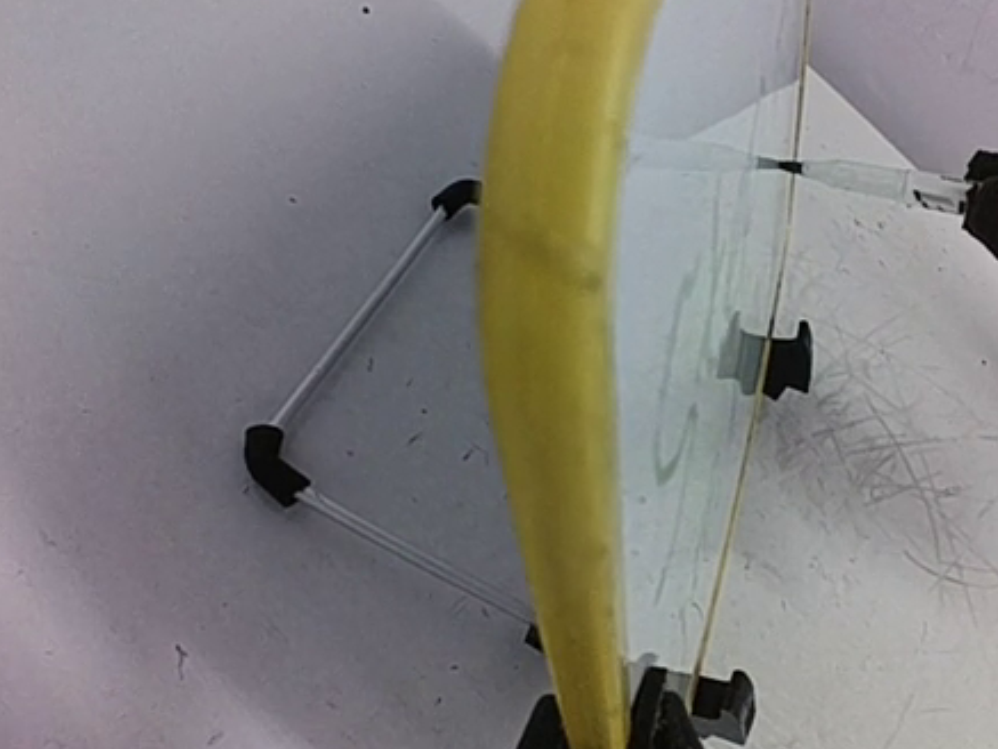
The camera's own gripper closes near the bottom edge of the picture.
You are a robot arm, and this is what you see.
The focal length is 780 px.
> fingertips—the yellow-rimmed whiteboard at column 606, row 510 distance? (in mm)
around 56 mm
